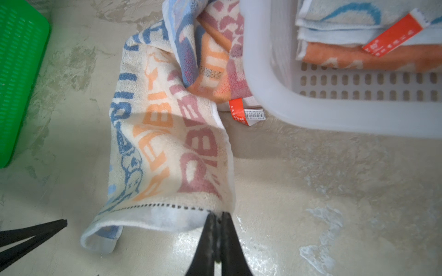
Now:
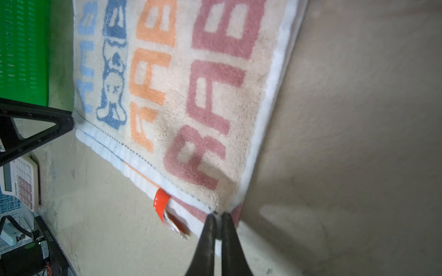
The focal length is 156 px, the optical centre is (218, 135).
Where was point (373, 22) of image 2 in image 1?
[244, 133]
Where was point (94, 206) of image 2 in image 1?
[67, 255]
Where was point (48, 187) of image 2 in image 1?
out of view
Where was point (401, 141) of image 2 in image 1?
[257, 175]
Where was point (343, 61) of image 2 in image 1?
[237, 146]
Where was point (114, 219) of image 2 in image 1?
[94, 259]
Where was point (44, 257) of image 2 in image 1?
out of view
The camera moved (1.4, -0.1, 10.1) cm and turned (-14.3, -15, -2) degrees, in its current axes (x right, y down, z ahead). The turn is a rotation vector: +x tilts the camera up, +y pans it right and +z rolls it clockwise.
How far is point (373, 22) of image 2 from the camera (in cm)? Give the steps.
Match in image 1: (244, 133)
Lens distortion: small, but non-square pixels can throw off triangulation
Depth by eye ≈ 6.4 cm
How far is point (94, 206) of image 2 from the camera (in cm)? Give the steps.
Match in image 1: (67, 255)
Lens distortion: small, but non-square pixels can throw off triangulation
Depth by eye ≈ 22.0 cm
